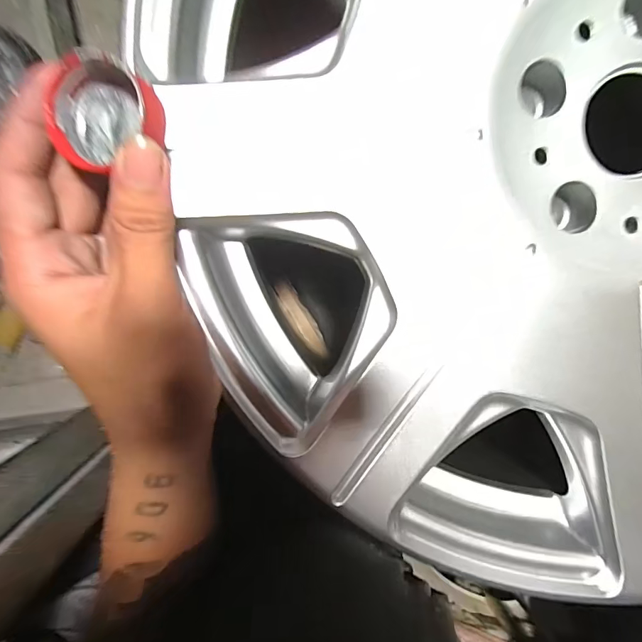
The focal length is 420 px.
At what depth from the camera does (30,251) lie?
0.515 ft

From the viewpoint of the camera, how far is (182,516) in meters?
0.200

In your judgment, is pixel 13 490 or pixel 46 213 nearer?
pixel 46 213

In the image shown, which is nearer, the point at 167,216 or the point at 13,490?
the point at 167,216

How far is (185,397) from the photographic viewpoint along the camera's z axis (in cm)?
17.5

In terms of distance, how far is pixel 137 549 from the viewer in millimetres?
198

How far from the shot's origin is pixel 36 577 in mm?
295

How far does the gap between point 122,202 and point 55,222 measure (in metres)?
0.041

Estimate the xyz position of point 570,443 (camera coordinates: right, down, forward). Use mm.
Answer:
(148, 73, 248)

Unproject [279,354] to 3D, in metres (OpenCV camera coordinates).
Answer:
(-0.025, 0.020, 0.254)

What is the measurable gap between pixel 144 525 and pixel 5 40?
245mm

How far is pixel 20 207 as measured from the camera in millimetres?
157

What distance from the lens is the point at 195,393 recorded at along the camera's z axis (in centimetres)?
18.1

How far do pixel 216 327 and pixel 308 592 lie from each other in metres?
0.199

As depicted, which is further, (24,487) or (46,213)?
(24,487)

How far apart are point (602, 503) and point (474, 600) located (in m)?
0.399

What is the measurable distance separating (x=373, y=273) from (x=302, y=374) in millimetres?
77

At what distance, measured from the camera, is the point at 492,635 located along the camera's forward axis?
49.3cm

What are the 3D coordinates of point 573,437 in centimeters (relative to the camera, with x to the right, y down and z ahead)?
(14.9, 6.8, 24.7)

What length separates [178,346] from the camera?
6.51 inches

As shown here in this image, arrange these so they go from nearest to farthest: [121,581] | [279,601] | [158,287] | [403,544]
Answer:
[158,287] → [121,581] → [403,544] → [279,601]

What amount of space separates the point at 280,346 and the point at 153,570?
0.428 feet

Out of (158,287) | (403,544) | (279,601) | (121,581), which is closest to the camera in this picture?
(158,287)
